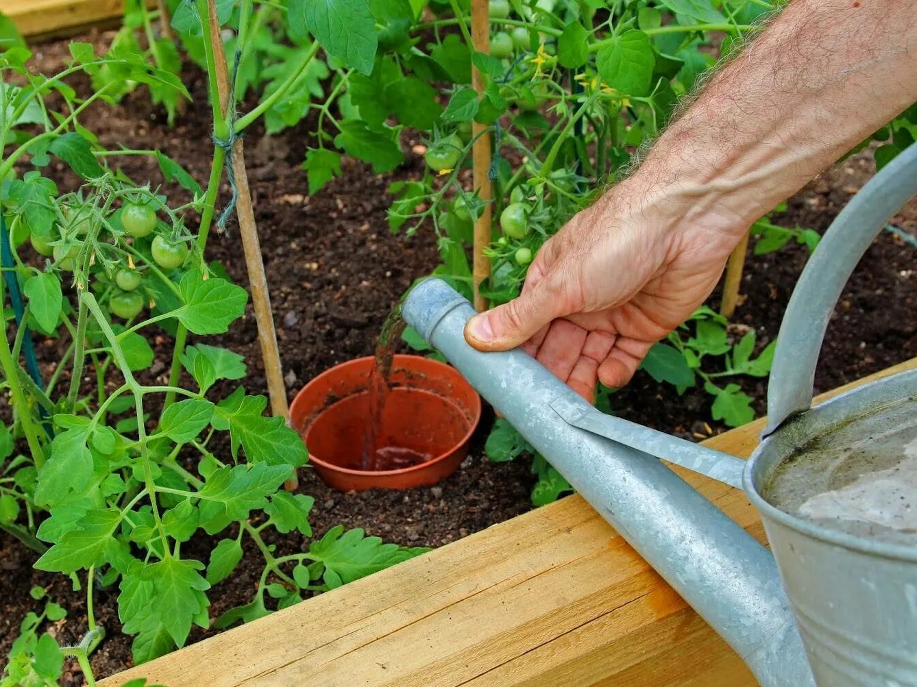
The depth of the cluster of green tomatoes seen at (127, 272) is 994mm.
The actual distance between the clay plant pot seen at (403, 423) and the spot at pixel (735, 546) is close to 416mm.
In camera coordinates, the watering can spout has a depth of 969mm.
The depth of the clay plant pot seen at (403, 423) is 1303mm.
The camera's distance to the spot at pixel (11, 198) comes out to 1001mm.
Seen from the camera, the spot at pixel (227, 135) lies at a depth of 987mm.
